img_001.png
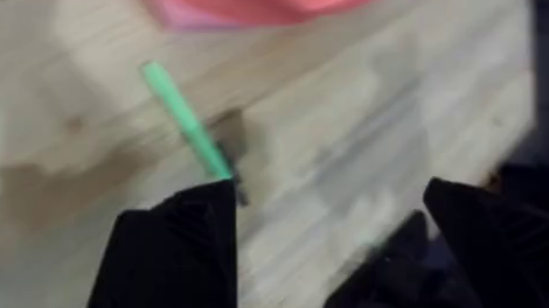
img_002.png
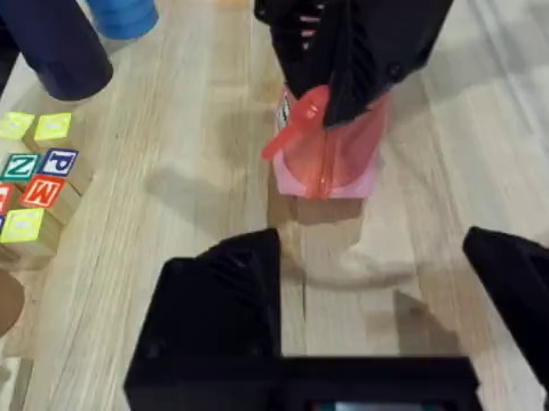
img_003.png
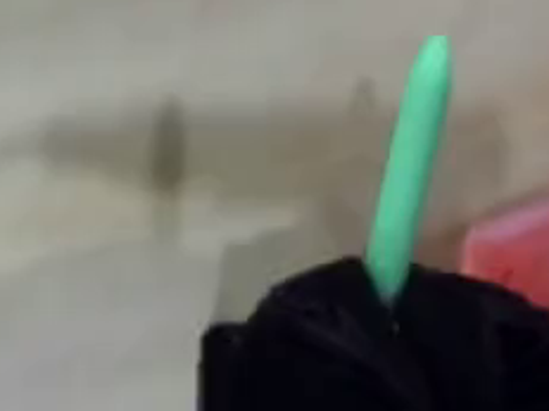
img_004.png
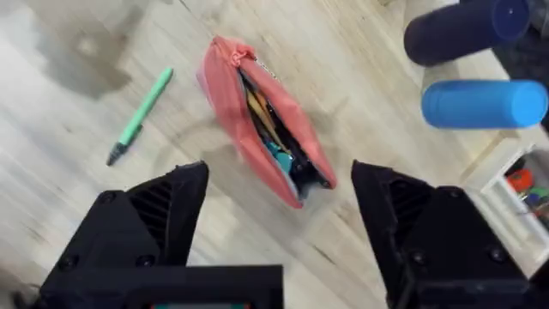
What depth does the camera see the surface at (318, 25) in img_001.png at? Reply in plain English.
Measured from the camera, the surface at (318, 25) in img_001.png is 410mm away.
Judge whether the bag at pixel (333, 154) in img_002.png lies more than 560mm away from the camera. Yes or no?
No
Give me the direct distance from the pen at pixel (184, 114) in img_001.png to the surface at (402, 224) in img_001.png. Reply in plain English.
A straight line from the pen at pixel (184, 114) in img_001.png to the surface at (402, 224) in img_001.png would be 363mm long.
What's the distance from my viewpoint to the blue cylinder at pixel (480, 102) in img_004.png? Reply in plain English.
The picture puts the blue cylinder at pixel (480, 102) in img_004.png at a depth of 387mm.
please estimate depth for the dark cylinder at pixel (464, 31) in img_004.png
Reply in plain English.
Judging by eye, the dark cylinder at pixel (464, 31) in img_004.png is 374mm from the camera.
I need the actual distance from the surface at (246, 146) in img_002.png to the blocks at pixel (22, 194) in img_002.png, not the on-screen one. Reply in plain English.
Measured in 3D, the distance from the surface at (246, 146) in img_002.png to the blocks at pixel (22, 194) in img_002.png is 199mm.
